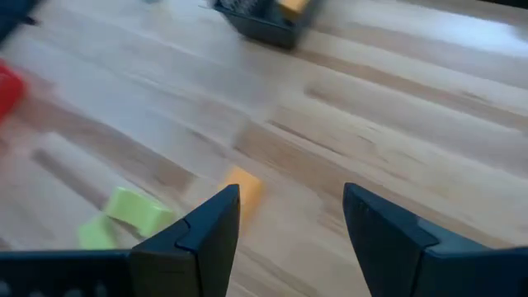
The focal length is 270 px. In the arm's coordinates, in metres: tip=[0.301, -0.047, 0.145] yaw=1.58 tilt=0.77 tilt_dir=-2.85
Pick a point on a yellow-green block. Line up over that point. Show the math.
Yellow-green block: at (134, 209)
Where the gripper would land: (323, 228)
Offset right in the picture ≈ -0.191 m
Offset up in the picture ≈ 0.020 m
Picture right, in the arm's axes = (cos(yaw), sin(yaw)) = (cos(1.58), sin(1.58)) = (-0.009, 1.000)
Picture up, in the arm's axes = (-sin(yaw), cos(yaw)) = (-1.000, -0.009)
Move = offset right × picture right + offset up × picture up = -0.191 × (-0.009, 1.000) + 0.020 × (-1.000, -0.009) = (-0.018, -0.191) m
Goal = tip + move = (0.301, -0.047) + (-0.018, -0.191) = (0.283, -0.238) m
Distance to move = √((-0.018)² + (-0.191)²) = 0.192 m
Lined up before the move (within 0.02 m)? 0.192 ≥ 0.02, so no
